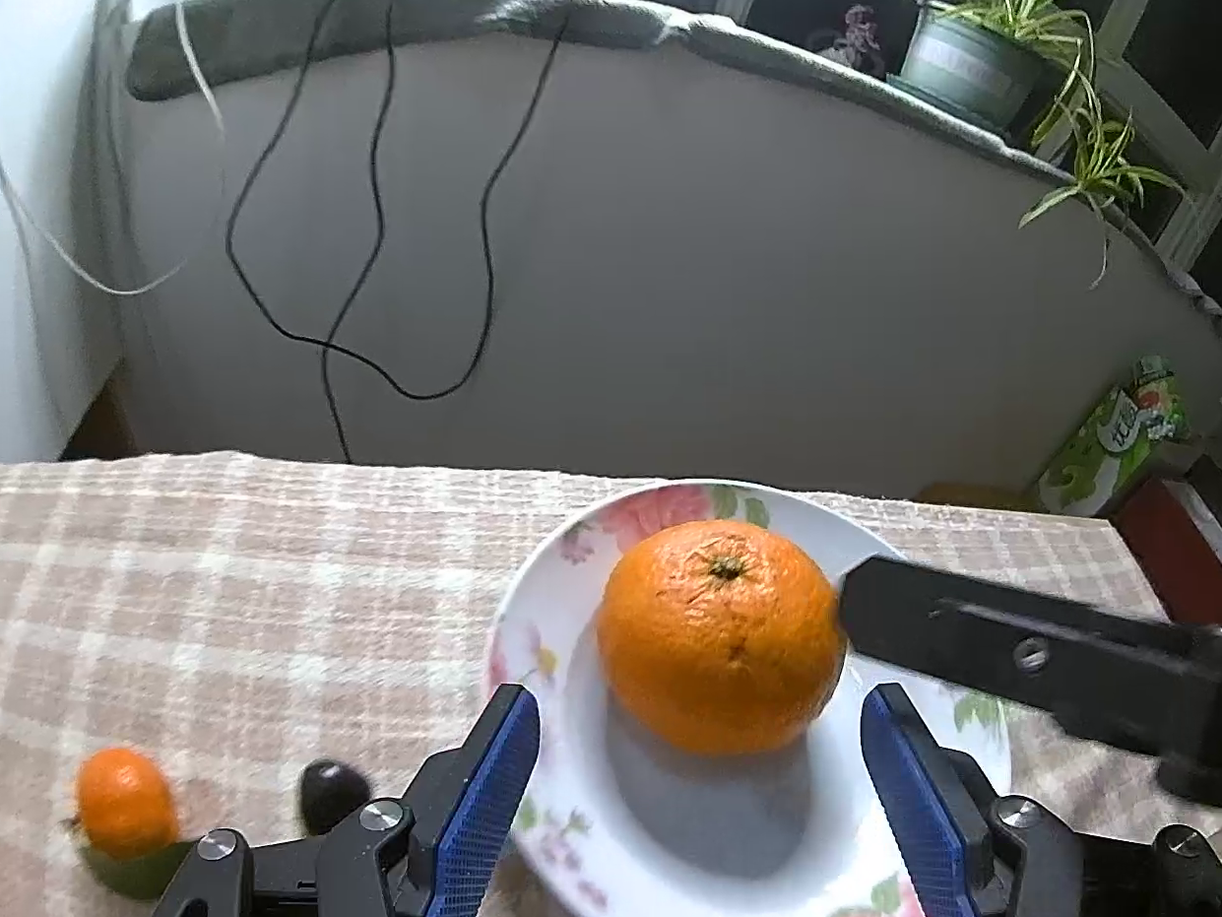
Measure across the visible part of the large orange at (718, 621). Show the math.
True size ≈ 6.9 cm
Edge pixels: (712, 520), (728, 754)
Size in pixels = sqrt((728 - 712)^2 + (754 - 520)^2) = 235 px
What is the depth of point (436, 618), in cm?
19.9
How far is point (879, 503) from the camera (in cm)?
32.2
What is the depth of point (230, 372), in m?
0.412
